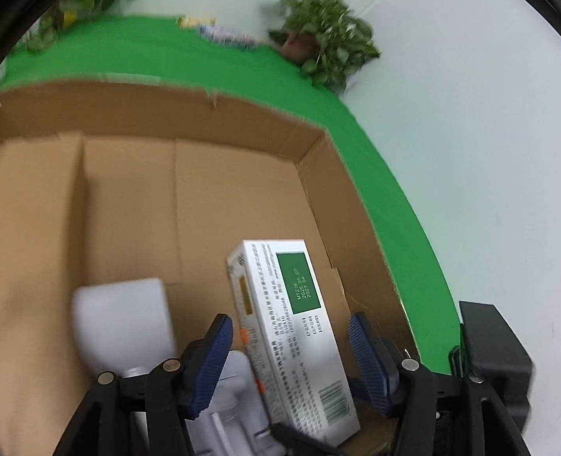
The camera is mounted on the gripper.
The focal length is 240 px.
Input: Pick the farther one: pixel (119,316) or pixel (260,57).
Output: pixel (260,57)
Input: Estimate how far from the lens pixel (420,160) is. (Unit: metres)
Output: 0.60
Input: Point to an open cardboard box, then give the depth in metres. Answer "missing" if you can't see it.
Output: (232,130), 0.27 metres
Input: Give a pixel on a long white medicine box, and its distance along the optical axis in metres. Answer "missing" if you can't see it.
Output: (290,334), 0.17 metres
